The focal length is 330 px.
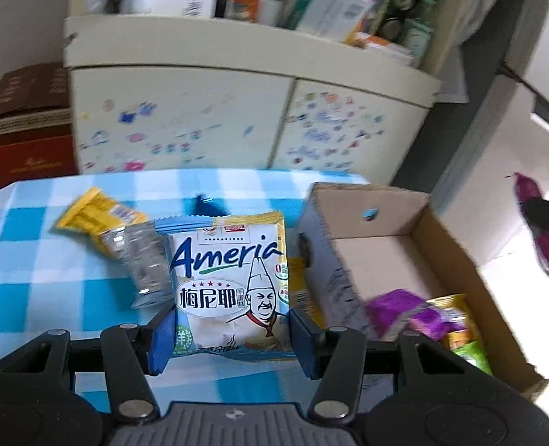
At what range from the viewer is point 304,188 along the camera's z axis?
46.4 cm

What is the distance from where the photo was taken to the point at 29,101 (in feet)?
1.406

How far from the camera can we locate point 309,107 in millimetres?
420

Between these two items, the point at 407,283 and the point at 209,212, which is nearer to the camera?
the point at 209,212

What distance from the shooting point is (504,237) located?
32.05 inches

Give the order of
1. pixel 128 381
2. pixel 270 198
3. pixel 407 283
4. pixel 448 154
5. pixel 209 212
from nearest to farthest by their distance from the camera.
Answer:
pixel 128 381
pixel 209 212
pixel 407 283
pixel 270 198
pixel 448 154

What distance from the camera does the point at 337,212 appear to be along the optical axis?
1.177 feet

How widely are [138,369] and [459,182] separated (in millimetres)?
593

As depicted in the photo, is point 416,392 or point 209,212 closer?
point 416,392

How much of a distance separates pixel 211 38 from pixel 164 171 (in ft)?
0.593

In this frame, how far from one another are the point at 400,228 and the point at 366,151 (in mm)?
157

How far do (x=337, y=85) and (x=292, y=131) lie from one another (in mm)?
90

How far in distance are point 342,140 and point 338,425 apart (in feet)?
1.524

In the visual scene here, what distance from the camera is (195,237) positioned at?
5.20 inches

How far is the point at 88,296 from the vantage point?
0.851 feet

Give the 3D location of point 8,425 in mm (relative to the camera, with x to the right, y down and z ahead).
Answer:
(-51, 40, 40)

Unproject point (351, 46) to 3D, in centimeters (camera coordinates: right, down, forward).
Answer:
(10.5, -22.9, 37.9)

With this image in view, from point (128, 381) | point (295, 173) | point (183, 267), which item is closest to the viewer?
point (128, 381)

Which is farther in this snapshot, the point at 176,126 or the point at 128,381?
the point at 176,126

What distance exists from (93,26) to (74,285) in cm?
25.8

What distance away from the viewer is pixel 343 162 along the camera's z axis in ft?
1.695

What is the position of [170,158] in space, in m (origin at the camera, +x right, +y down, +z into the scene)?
(-0.132, -0.084, 0.404)

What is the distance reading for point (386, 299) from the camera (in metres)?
0.292
